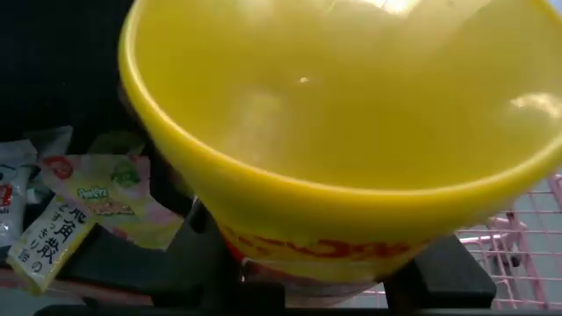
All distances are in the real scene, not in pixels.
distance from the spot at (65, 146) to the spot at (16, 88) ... 13.7 cm
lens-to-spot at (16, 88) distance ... 57.2 cm
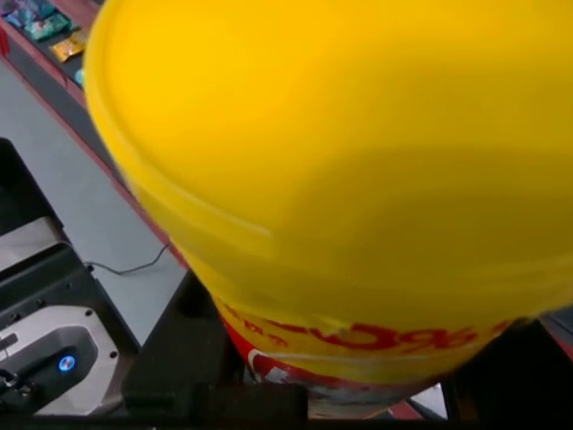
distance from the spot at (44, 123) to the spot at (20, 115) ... 14.1 cm
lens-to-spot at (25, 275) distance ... 46.0 cm
